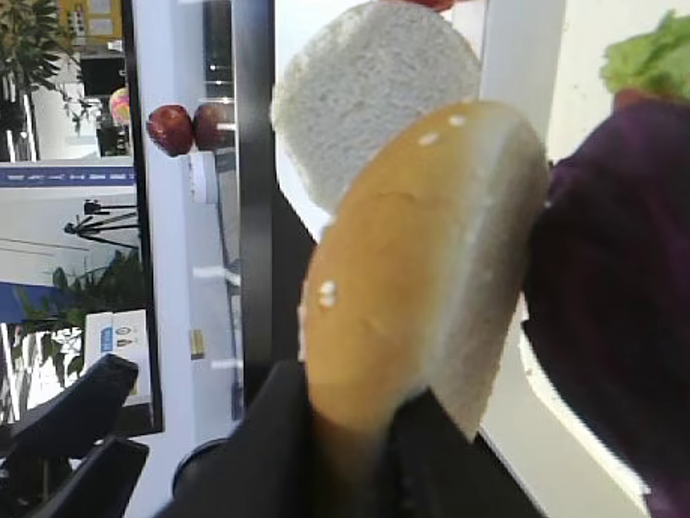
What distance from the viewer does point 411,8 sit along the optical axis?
0.27 meters

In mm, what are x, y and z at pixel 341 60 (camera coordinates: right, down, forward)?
(-1, -76, 277)

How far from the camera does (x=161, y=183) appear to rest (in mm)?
1506

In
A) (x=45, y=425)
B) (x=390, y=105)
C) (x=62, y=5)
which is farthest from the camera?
(x=62, y=5)

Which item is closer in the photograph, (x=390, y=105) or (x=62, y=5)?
(x=390, y=105)

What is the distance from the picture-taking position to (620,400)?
148 millimetres

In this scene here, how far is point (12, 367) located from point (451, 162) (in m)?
5.11

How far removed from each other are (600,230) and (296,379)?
7.1cm

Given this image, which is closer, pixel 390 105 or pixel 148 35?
pixel 390 105

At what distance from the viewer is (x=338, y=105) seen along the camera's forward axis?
284 millimetres

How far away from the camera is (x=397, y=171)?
10.2cm

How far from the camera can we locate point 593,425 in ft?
0.54

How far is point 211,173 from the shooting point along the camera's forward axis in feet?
3.66

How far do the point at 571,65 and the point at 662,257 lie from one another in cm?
12.8

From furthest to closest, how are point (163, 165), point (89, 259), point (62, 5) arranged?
point (62, 5) > point (89, 259) > point (163, 165)

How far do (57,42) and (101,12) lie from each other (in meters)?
0.37

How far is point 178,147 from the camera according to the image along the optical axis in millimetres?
1210

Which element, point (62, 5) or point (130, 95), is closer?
point (130, 95)

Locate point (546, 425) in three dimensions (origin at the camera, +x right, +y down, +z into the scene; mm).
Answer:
(74, 61, 275)

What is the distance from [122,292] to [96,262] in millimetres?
242

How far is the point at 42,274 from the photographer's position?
14.852ft

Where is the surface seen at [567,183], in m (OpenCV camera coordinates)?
(0.048, -0.016, 0.158)

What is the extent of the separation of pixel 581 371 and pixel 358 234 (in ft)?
0.26
